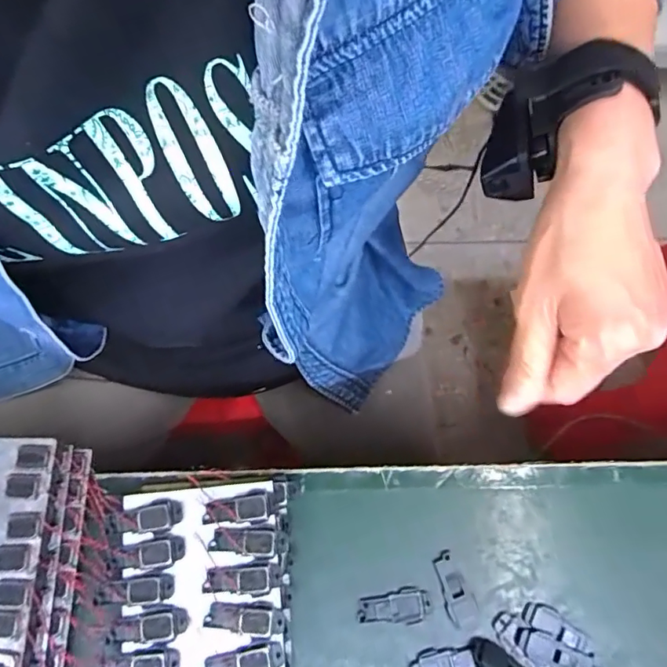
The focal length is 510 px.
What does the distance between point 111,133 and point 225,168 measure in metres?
0.040

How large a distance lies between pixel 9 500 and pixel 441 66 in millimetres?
292

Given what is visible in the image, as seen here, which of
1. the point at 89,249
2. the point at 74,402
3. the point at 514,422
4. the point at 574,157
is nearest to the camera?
the point at 89,249

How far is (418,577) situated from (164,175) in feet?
0.799

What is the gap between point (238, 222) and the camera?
215 mm

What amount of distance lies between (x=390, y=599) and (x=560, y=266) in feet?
0.653

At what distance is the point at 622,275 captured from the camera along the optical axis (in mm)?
232

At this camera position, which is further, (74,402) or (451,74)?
(74,402)

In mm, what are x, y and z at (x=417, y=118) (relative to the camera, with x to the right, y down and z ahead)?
(30, -77, 183)

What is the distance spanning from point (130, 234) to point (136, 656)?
20.6 centimetres

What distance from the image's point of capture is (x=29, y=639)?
256mm

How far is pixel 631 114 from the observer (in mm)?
248

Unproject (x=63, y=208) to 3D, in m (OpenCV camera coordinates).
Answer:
(-0.098, -0.046, 0.186)

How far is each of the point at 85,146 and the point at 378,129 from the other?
0.328 ft

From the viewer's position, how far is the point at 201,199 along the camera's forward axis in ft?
0.649

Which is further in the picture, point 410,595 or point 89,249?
point 410,595

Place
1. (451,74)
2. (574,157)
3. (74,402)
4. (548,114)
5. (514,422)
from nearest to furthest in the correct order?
(451,74), (574,157), (548,114), (74,402), (514,422)

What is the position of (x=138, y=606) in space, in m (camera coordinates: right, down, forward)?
(-0.100, 0.140, 0.260)

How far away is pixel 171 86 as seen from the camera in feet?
0.554

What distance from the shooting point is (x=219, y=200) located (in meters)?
0.200

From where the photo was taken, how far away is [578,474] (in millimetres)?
303

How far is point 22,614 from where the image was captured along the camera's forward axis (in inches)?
10.06

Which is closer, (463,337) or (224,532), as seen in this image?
(224,532)
